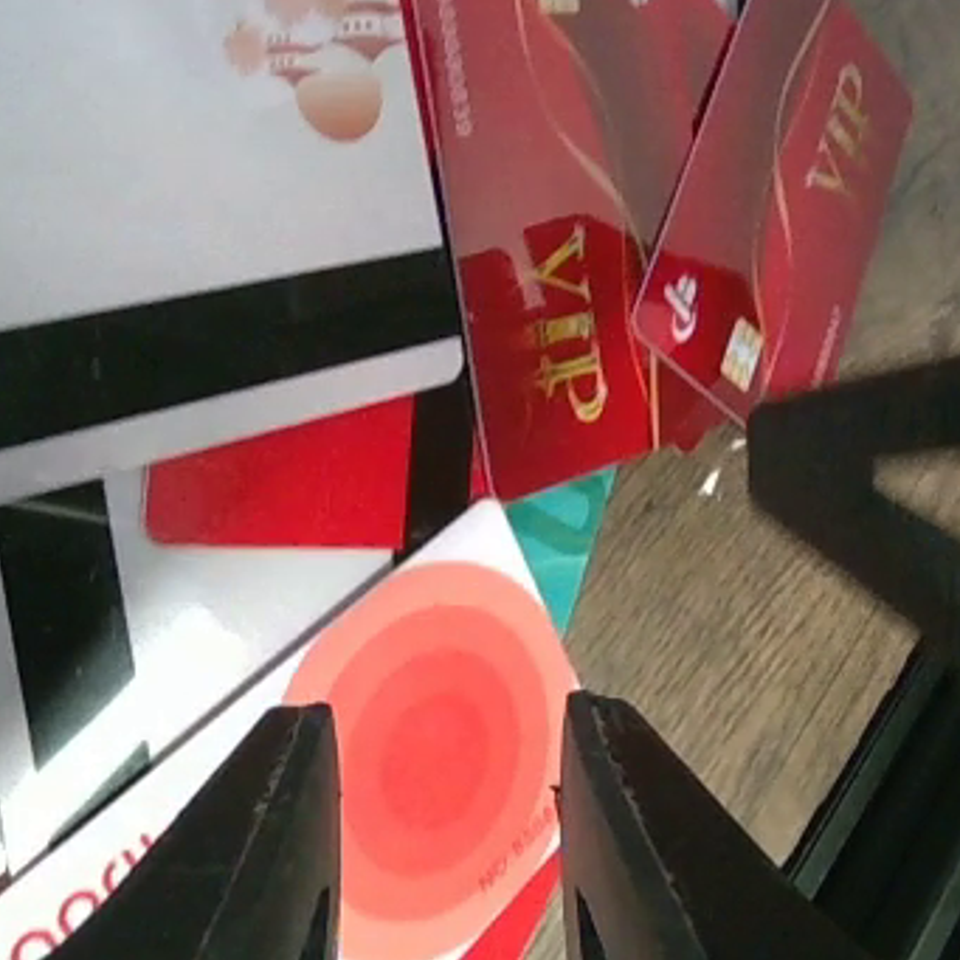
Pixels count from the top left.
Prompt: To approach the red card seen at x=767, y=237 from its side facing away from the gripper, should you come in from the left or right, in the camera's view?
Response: Right.

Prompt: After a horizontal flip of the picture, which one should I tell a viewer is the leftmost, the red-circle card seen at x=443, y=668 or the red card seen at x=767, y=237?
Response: The red card.

